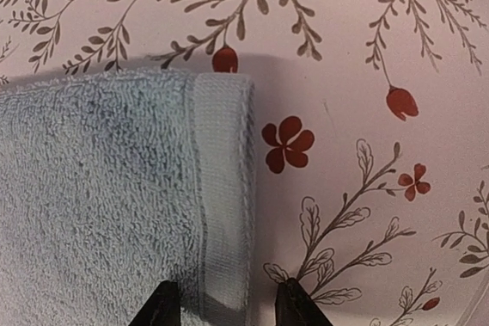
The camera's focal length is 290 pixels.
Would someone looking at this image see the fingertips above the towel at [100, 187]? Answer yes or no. no
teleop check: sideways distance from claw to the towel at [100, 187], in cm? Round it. left by 4 cm
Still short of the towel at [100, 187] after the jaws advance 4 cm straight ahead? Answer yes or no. no
